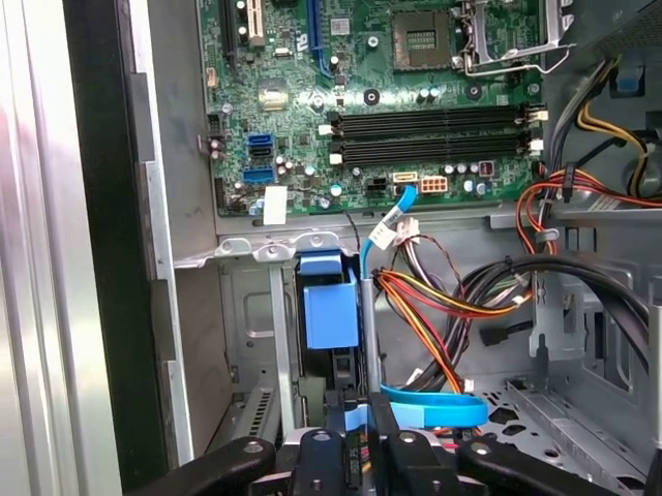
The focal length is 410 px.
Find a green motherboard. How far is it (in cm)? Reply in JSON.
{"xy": [334, 95], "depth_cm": 29.9}
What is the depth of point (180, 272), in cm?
16.5
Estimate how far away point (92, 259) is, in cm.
14.9
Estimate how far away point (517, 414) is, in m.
0.286
